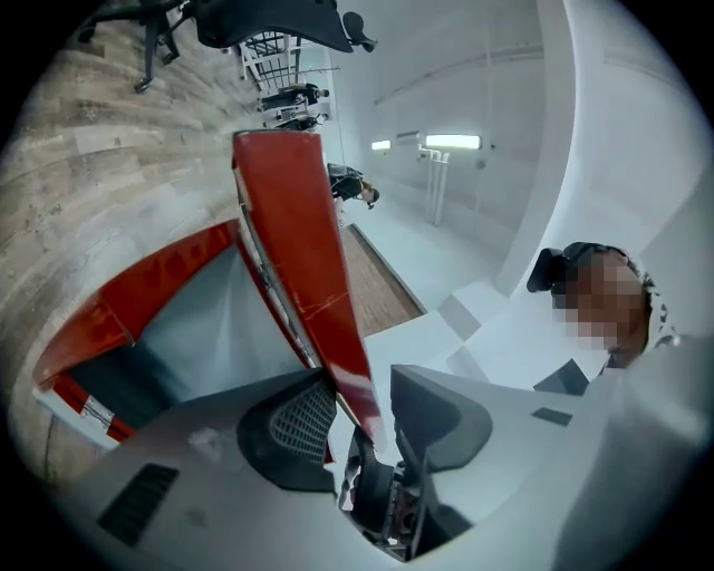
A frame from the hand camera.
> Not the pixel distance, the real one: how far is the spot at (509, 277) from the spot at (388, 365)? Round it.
1.4 meters
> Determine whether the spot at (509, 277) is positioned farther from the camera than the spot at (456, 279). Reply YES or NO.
NO
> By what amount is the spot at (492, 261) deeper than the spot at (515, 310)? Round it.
0.6 meters
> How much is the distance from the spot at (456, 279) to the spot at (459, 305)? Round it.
0.6 meters
